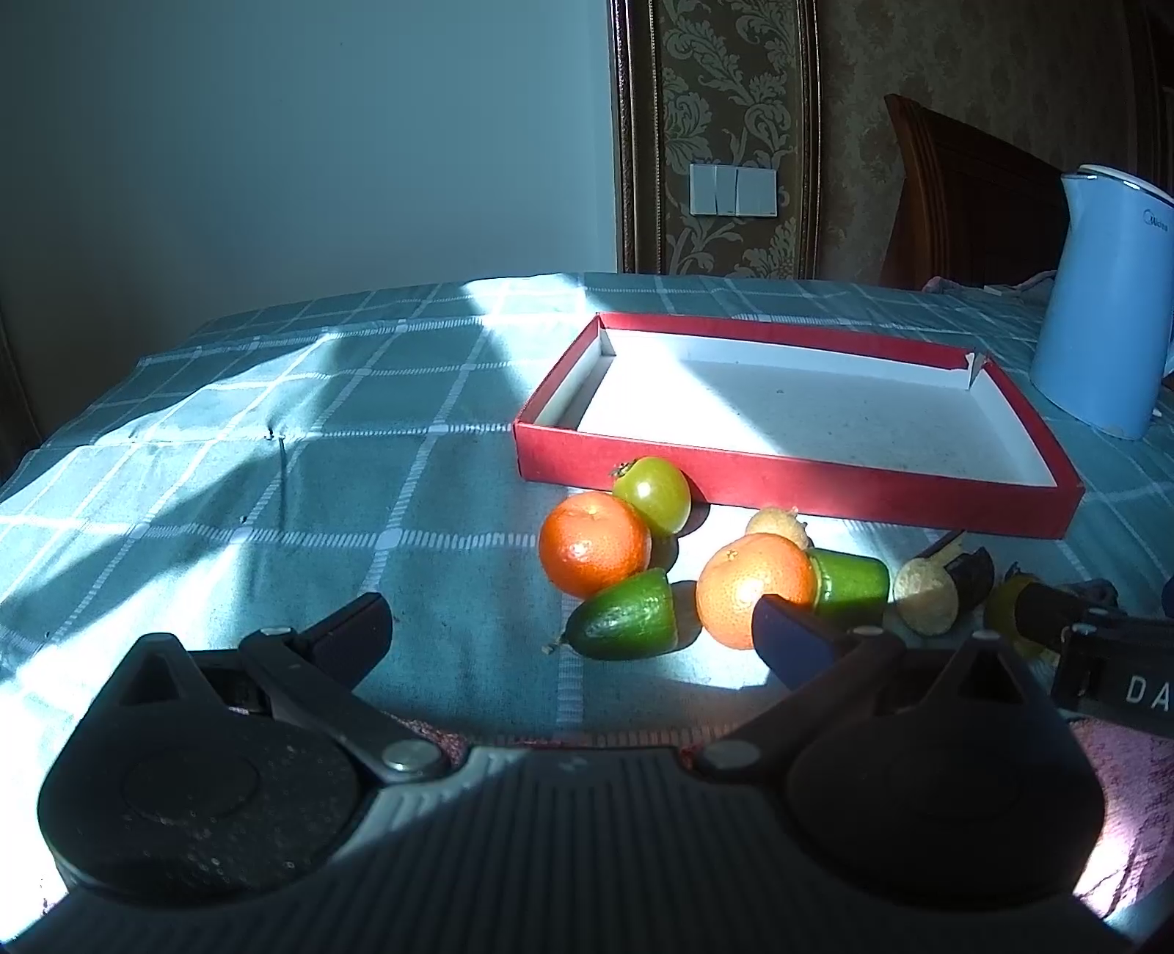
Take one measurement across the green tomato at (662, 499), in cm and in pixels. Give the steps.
Actual size ≈ 3.6 cm
Opposite edges: (627, 464), (685, 521)
Apparent size = √((685 − 627)² + (521 − 464)²) = 81 px
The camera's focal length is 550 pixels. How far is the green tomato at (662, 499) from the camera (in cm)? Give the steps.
Distance from the camera = focal length × actual size / apparent size = 550 × 3.6 / 81 = 24.4 cm
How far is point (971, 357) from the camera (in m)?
0.341
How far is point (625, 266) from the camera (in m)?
0.844
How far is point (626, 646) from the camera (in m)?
0.178
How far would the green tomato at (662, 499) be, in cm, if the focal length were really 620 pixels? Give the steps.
Distance from the camera = focal length × actual size / apparent size = 620 × 3.6 / 81 = 27.6 cm
